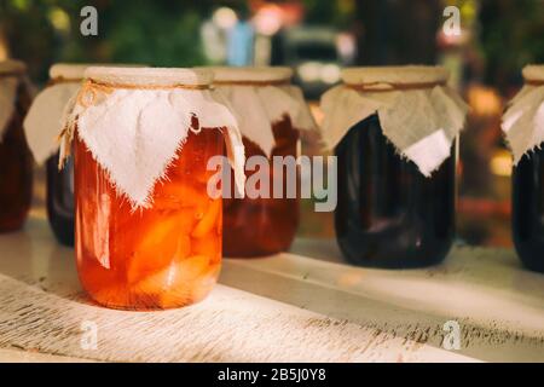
I'm curious how wide the white cloth jar cover at (145, 125) is. I need it in inches.
=> 4.7 inches
Please tell me how long the dark jar of preserves at (394, 163) is. I need it in inches.
=> 6.2 inches
Please work out how wide the dark jar of preserves at (394, 163) is. I need it in inches.
=> 3.7 inches
